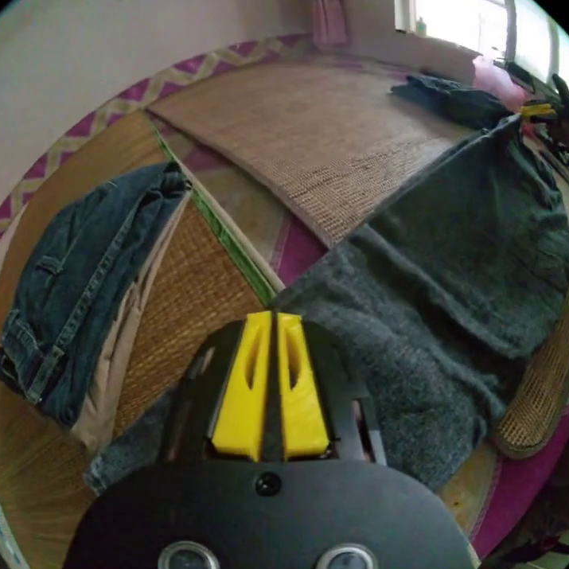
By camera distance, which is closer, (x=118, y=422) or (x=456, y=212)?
(x=118, y=422)

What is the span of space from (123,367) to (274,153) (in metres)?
0.44

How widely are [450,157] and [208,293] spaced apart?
519 mm

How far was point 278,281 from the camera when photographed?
268 mm

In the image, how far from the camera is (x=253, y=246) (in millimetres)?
305

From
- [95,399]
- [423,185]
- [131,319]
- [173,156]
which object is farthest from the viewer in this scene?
[173,156]

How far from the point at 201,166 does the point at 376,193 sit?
35.5 cm

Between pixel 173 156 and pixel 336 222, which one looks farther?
pixel 173 156

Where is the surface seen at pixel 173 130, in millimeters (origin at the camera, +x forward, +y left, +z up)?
(619, 368, 539)

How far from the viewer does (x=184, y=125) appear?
60.5 centimetres

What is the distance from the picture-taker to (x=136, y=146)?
584 mm

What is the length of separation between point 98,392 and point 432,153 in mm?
705

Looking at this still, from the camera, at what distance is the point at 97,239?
0.776 ft

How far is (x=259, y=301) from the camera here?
0.24 metres

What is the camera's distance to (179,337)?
0.23 metres

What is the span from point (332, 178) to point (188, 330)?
0.32 metres

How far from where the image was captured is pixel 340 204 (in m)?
0.32

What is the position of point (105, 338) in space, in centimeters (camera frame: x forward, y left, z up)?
(20.6, 20.9, -5.7)

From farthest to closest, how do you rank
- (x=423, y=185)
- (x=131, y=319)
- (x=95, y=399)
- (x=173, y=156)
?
1. (x=173, y=156)
2. (x=423, y=185)
3. (x=131, y=319)
4. (x=95, y=399)

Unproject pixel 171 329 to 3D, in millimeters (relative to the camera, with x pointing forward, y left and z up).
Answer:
(237, 131, -50)

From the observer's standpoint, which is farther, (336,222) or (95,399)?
(336,222)

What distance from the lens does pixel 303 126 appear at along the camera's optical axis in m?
0.47

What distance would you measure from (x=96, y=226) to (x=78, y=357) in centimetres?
17.9
